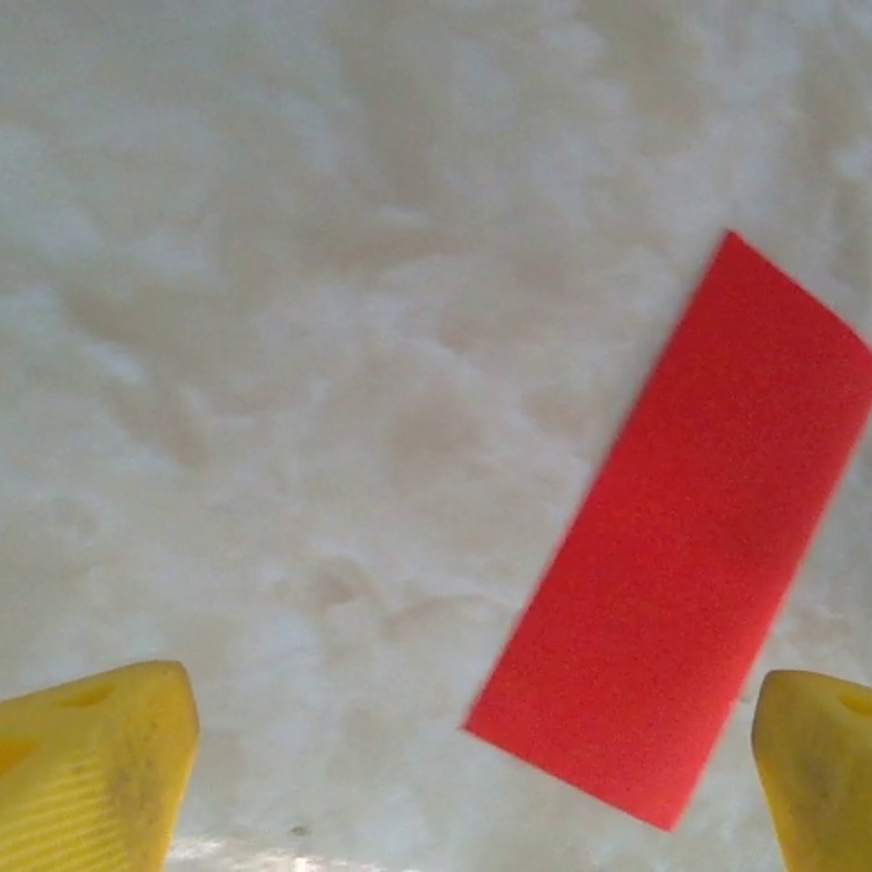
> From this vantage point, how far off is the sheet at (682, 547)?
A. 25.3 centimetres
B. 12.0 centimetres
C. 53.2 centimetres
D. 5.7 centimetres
A
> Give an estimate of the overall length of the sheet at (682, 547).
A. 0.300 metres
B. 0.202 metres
B
